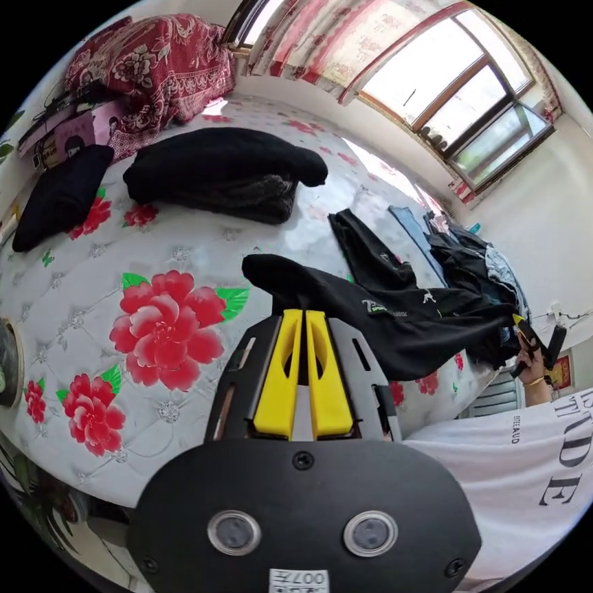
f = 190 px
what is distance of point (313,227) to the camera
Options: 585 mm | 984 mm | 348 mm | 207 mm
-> 585 mm
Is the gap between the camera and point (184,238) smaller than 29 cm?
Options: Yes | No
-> No
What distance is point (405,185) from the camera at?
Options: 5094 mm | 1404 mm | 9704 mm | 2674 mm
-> 1404 mm
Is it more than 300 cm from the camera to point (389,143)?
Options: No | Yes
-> No
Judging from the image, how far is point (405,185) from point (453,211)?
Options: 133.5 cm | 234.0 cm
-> 133.5 cm
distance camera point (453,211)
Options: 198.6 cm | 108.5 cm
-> 198.6 cm
